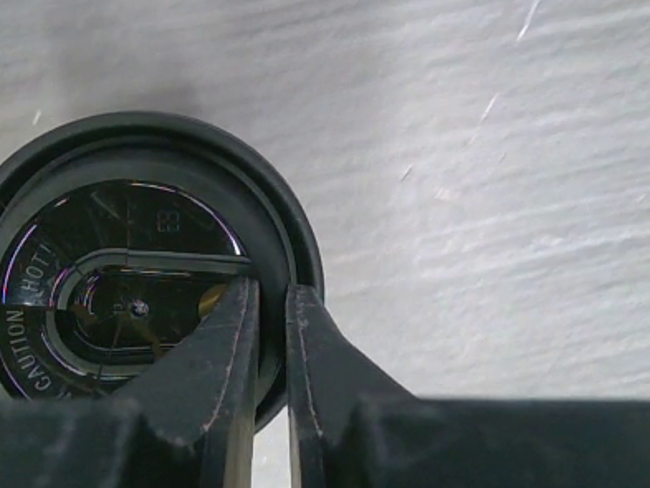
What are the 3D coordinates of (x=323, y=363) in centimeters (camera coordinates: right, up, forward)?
(0.0, -1.7, 9.6)

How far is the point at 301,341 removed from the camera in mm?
106

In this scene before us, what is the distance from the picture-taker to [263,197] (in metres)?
0.149

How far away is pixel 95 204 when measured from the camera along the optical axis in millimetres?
139

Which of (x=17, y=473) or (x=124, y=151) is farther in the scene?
(x=124, y=151)

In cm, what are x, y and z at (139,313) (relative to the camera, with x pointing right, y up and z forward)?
(-4.3, -1.6, 14.6)

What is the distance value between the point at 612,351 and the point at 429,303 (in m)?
0.087

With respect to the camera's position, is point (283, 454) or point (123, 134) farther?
point (283, 454)

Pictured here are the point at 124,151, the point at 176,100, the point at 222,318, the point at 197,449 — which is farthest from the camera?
the point at 176,100

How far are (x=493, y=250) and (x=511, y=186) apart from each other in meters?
0.028

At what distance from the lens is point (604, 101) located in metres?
0.269

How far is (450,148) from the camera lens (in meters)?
0.265

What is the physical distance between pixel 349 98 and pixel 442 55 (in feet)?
0.132

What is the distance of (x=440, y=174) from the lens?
267 mm

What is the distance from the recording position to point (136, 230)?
14.2cm

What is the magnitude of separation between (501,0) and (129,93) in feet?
0.491

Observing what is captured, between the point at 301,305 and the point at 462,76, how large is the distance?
165 millimetres

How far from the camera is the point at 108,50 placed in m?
0.240

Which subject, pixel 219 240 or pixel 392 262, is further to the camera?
pixel 392 262

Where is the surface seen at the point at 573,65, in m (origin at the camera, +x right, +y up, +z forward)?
(0.099, 0.072, 0.264)

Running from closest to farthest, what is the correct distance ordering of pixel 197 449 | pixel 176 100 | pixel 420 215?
1. pixel 197 449
2. pixel 176 100
3. pixel 420 215

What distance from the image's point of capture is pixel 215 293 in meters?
0.146
